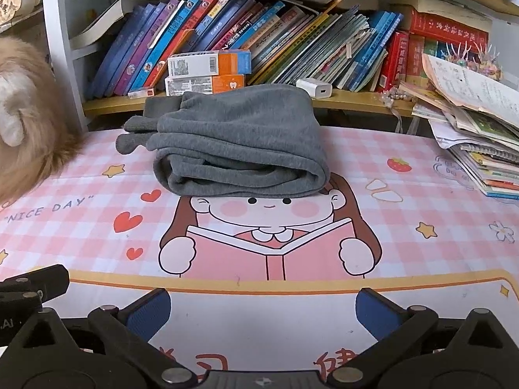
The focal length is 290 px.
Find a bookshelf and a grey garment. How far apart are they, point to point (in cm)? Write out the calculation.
Bookshelf: at (272, 52), depth ≈ 46.9 cm
Grey garment: at (237, 145), depth ≈ 28.5 cm
Offset in the image plane ≈ 23.8 cm
Depth offset = 46.9 − 28.5 = 18.4 cm
Straight-line distance = √(offset in the image plane² + depth offset²) = √(23.8² + 18.4²) = 30.1 cm
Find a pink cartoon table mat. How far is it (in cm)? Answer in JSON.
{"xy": [408, 235], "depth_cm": 27.1}
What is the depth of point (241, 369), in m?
0.17
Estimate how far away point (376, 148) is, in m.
0.42
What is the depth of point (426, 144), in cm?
44.0
